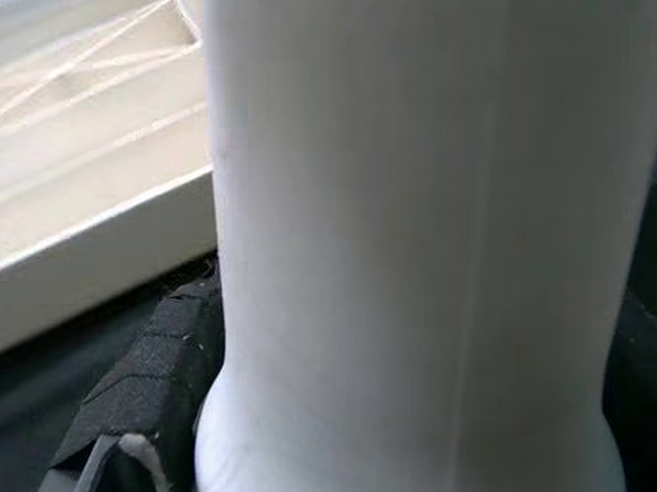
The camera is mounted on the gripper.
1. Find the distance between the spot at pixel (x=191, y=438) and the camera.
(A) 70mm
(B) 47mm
A
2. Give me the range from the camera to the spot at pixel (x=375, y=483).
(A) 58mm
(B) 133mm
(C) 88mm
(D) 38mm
A
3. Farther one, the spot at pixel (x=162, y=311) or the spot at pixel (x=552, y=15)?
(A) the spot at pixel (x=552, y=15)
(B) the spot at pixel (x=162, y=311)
B
